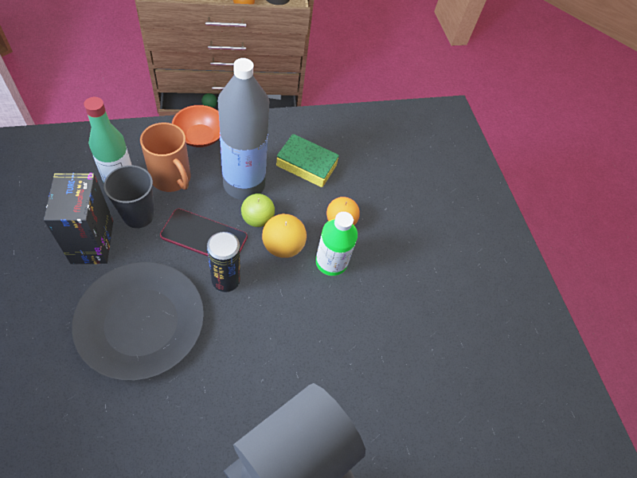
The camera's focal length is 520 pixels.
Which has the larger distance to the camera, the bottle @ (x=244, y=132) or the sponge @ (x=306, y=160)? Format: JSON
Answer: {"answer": "sponge"}
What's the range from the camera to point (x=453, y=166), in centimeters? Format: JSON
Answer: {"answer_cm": 118.5}
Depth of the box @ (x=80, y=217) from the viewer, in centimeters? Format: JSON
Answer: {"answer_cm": 83.2}
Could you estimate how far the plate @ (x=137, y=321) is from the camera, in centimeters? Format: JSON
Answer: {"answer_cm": 90.6}
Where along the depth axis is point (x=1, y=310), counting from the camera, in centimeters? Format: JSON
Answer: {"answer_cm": 89.1}
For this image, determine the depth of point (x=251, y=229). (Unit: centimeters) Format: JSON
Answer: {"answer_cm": 103.3}
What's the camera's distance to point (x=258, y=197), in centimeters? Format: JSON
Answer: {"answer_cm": 100.4}
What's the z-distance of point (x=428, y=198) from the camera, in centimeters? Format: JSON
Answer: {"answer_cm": 112.7}
